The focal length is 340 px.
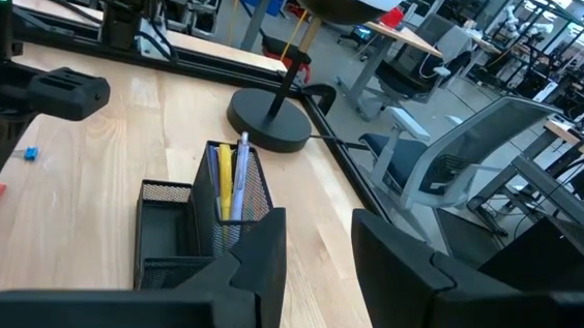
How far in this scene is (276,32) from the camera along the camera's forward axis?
10.962 ft

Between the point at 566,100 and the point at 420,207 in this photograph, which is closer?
the point at 420,207

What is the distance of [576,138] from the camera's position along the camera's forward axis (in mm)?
1987

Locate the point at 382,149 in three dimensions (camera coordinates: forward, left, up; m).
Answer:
(1.657, -0.446, 0.072)

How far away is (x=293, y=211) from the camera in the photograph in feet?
1.49

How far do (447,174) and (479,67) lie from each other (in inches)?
174.96

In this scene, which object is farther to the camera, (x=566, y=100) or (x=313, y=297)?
(x=566, y=100)

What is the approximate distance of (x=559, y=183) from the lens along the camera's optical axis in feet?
6.86

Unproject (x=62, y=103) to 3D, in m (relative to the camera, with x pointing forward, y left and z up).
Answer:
(0.208, 0.147, 0.038)

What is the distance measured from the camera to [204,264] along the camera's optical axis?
0.29 m

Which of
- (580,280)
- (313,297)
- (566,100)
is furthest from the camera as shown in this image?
(566,100)

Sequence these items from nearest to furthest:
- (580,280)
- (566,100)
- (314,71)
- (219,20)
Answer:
(580,280)
(219,20)
(314,71)
(566,100)

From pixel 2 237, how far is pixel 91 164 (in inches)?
4.54

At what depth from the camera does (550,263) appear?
1515 mm

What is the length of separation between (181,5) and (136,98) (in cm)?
172.0

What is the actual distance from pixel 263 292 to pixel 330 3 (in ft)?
1.40

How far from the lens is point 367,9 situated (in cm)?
42.0

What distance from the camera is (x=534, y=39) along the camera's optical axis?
4691 mm

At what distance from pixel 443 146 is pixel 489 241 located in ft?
4.03

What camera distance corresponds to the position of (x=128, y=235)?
0.33m

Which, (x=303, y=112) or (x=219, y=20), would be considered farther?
(x=219, y=20)

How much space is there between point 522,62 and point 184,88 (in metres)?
5.60

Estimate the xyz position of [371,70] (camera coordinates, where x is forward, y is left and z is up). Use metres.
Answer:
(3.059, -0.722, 0.853)
